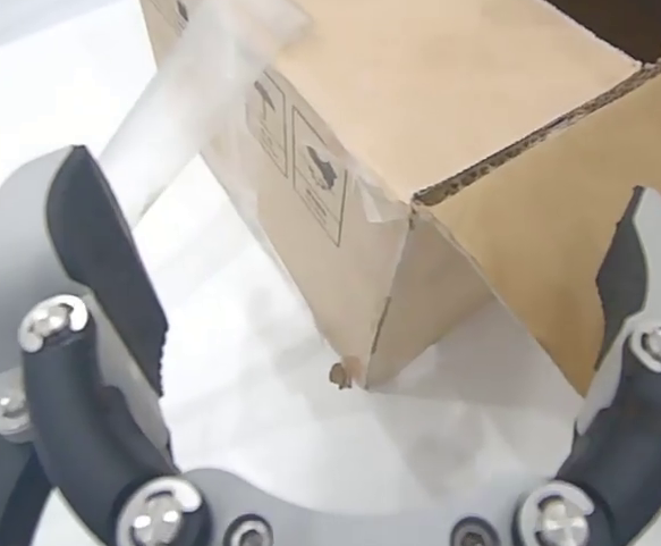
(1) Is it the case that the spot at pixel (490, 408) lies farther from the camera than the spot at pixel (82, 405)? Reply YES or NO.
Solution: YES
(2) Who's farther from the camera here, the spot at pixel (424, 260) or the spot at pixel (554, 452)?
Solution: The spot at pixel (554, 452)
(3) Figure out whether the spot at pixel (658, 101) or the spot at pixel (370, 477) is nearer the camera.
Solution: The spot at pixel (658, 101)
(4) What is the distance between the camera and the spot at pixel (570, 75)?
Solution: Around 17.6 centimeters
